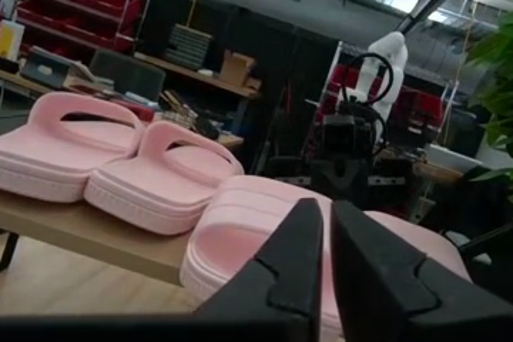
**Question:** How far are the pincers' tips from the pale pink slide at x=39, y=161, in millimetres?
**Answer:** 275 millimetres

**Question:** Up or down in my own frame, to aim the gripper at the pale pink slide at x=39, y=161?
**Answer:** down

